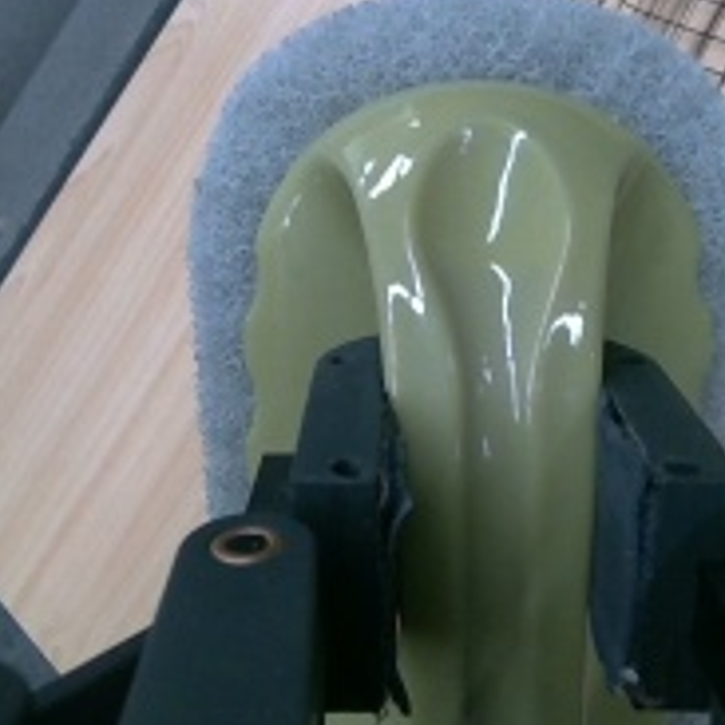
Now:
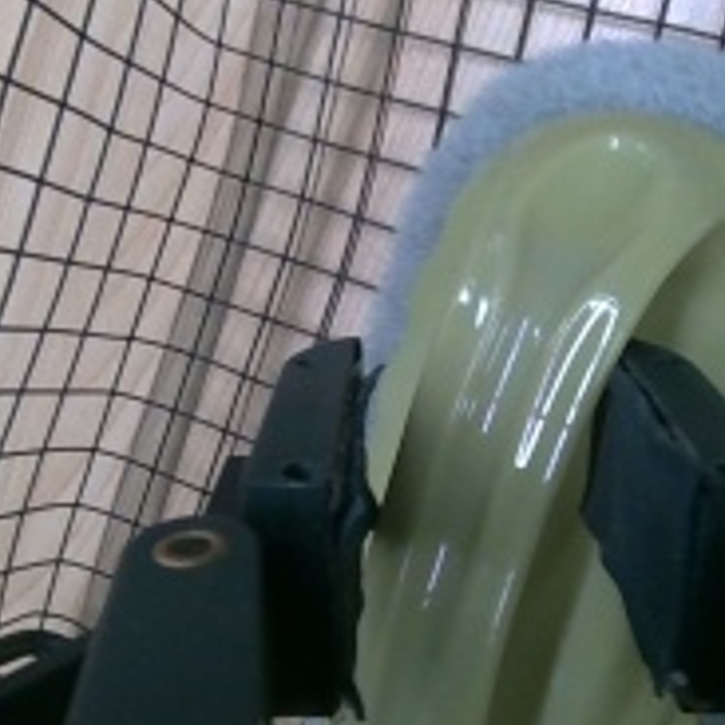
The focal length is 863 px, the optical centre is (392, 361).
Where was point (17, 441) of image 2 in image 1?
hidden
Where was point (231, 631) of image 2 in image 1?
on the gripper
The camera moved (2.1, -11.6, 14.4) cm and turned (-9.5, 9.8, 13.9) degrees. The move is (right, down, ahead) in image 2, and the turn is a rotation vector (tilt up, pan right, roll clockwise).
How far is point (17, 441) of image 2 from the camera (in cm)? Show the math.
In image 1: hidden, so can't triangulate
Depth ≈ 20.2 cm
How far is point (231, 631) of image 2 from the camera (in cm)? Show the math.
In image 1: it moves with the camera, so can't triangulate
Depth ≈ 6.3 cm
